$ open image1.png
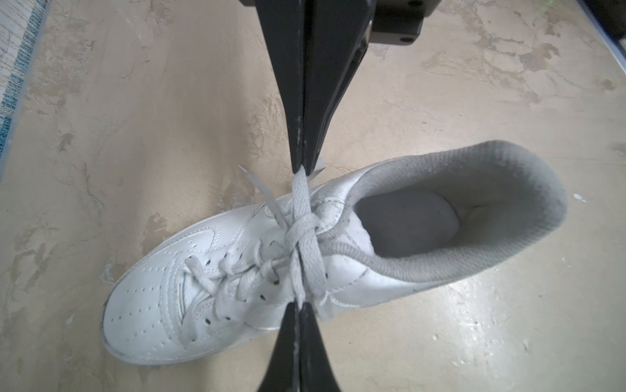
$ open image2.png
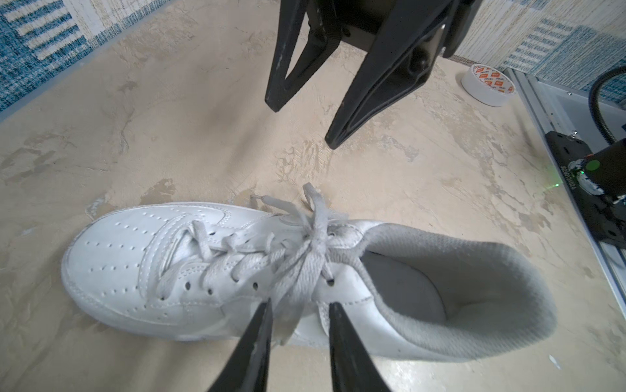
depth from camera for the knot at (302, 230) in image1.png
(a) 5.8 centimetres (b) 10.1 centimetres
b
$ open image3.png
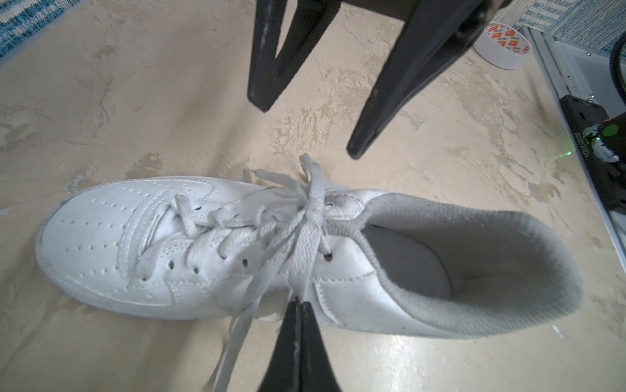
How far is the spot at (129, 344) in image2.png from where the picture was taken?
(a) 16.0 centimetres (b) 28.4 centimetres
a
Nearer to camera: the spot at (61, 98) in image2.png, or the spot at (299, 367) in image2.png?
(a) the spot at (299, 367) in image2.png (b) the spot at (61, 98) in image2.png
a
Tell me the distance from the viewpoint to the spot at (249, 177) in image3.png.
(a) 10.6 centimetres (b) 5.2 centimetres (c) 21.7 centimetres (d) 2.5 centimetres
c
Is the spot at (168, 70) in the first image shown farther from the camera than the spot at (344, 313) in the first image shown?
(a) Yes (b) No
a
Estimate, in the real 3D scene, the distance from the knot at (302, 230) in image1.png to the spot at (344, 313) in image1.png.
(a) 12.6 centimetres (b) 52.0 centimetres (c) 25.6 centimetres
a
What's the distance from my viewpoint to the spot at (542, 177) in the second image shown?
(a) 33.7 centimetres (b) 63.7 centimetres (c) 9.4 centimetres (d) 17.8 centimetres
a
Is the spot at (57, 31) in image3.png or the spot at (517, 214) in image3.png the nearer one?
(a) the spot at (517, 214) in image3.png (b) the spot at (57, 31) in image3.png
a
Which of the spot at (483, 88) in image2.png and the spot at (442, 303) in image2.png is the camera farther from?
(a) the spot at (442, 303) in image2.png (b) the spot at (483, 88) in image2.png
b
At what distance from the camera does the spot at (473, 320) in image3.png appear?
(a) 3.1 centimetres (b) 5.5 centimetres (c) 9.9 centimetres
c
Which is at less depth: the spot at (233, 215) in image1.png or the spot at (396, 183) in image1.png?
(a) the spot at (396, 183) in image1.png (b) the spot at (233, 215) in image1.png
a
